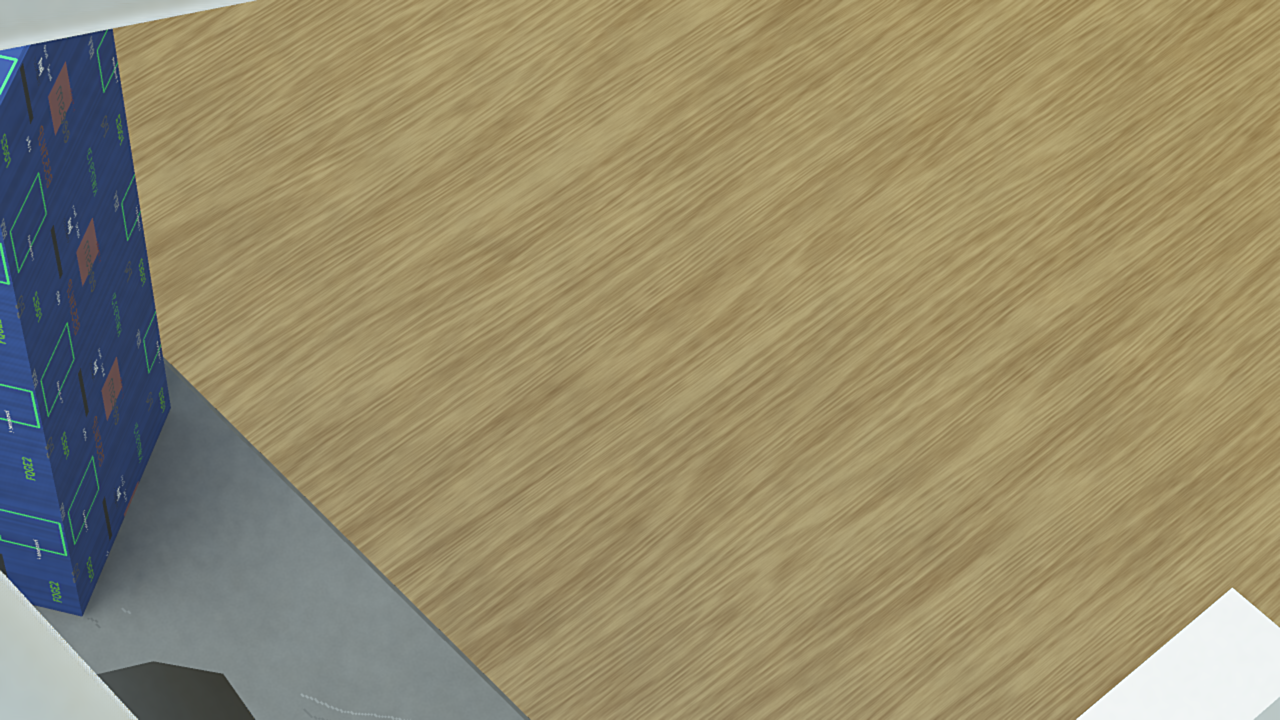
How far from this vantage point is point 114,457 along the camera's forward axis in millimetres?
857

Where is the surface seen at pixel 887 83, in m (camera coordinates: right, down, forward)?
(0.165, -0.185, 2.168)

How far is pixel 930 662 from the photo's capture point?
1901 millimetres

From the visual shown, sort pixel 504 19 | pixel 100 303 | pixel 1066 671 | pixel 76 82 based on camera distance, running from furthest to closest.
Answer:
pixel 504 19 → pixel 1066 671 → pixel 100 303 → pixel 76 82

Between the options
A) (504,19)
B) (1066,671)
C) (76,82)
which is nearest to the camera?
(76,82)

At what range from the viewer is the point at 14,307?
75.2 cm

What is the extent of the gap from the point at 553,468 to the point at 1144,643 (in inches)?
14.54

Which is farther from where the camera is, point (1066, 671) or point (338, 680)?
point (1066, 671)

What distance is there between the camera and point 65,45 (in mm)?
745

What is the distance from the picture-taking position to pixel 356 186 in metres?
2.104

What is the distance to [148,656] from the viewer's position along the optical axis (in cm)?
85.4

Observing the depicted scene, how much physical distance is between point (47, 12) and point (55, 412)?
0.452m

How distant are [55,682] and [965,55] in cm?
174.7

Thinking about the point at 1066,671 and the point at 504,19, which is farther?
the point at 504,19

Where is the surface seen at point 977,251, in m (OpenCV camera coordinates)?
(0.217, -0.070, 2.085)

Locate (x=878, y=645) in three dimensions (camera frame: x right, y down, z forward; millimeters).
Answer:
(140, 168, 1907)

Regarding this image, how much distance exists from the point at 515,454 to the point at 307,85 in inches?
12.94

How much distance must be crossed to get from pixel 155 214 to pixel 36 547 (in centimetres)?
126.6

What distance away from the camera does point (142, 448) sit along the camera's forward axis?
0.882 metres

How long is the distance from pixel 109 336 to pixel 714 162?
1.314 m

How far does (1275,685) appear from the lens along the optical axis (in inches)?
21.94

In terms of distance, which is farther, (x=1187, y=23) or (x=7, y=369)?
(x=1187, y=23)

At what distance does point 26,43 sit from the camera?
37.1cm
